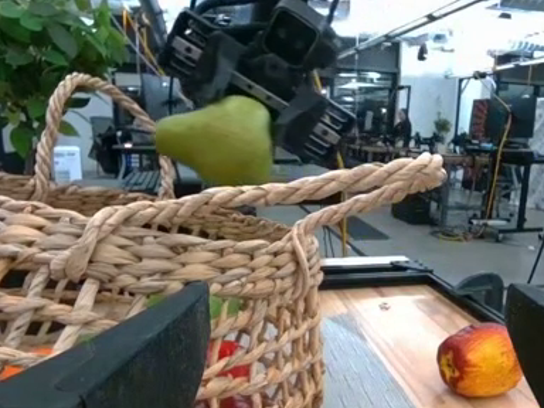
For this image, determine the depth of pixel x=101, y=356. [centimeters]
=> 7.1
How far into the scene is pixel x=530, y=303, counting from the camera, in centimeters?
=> 9.0
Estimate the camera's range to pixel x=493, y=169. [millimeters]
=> 4621
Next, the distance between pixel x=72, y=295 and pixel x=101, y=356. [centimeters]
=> 14.2
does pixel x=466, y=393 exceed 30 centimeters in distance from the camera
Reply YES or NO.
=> YES
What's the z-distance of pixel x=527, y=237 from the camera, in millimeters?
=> 4644
